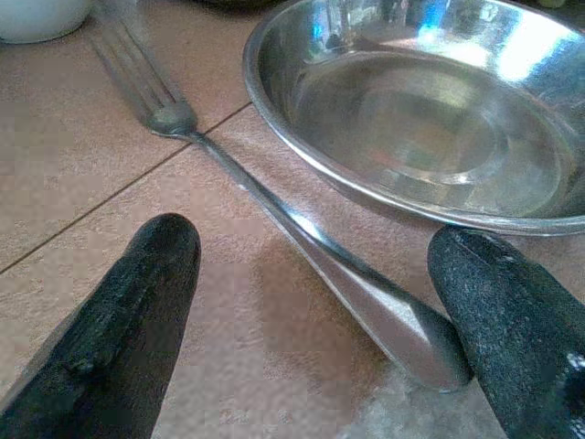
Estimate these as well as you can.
Query: Range to the spot at pixel 47,183 in mm? Answer in a sentence.
Result: Its depth is about 143 mm.
Query: distance camera the spot at pixel 196,83
In mm, please. Answer in a sentence.
Result: I'd estimate 184 mm.
Query: Let me check the distance from the spot at pixel 47,183 to the spot at pixel 196,83. In mm, please. Answer in a sentence.
Result: It's about 83 mm.
Query: What depth would a depth sensor at the camera report for the spot at pixel 230,38 in mm? Answer in a sentence.
Result: The spot at pixel 230,38 sits about 212 mm away.
Query: What is the distance between the spot at pixel 244,348 and the spot at pixel 15,138, measured point to point in mm? Tell me briefly.
Result: 138 mm
